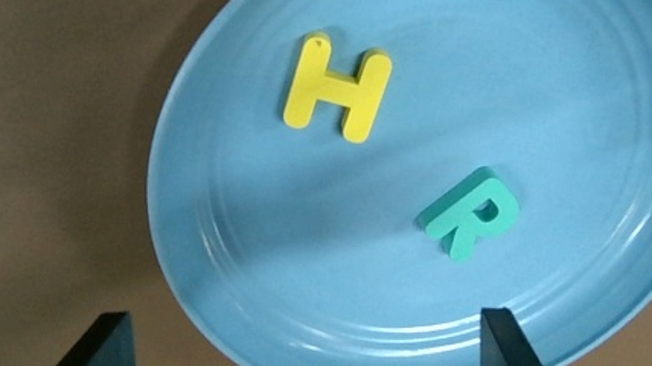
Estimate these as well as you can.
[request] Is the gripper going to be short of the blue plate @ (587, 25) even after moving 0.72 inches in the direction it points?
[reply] Yes
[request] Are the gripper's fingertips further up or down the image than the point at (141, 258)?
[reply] Down
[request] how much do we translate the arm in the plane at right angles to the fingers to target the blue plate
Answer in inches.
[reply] 3.6 inches to the right, 3.2 inches up
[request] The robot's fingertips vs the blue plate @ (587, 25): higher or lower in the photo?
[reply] Lower
